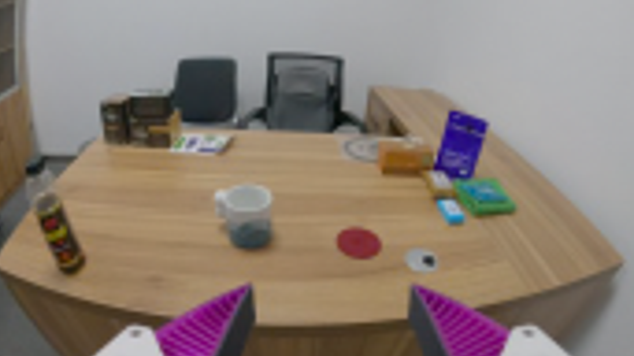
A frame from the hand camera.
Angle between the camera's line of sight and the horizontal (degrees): 30°
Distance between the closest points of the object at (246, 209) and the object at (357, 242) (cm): 13 cm
